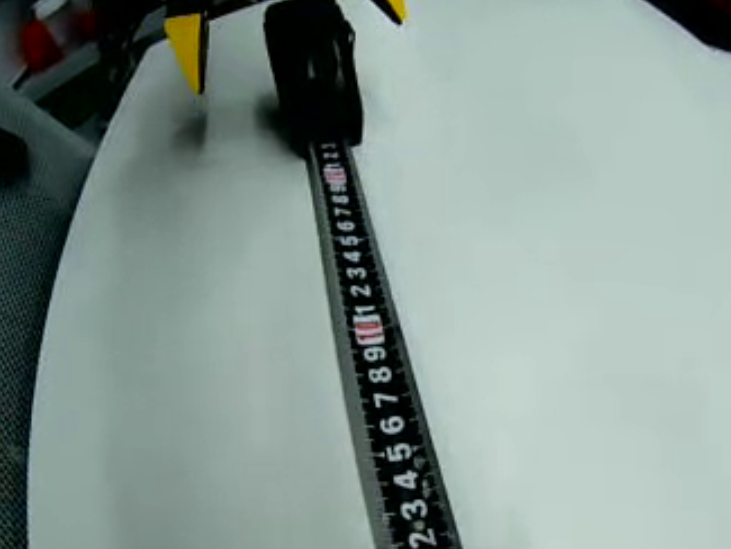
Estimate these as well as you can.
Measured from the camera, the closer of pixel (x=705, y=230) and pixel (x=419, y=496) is pixel (x=419, y=496).
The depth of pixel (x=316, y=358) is one hundred eighty-nine millimetres.
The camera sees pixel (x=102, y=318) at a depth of two hundred twenty-six millimetres.
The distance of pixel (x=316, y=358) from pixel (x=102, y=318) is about one hundred twenty-seven millimetres.
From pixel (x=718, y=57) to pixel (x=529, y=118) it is two hundred sixty-six millimetres.
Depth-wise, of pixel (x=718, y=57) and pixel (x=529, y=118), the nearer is pixel (x=529, y=118).
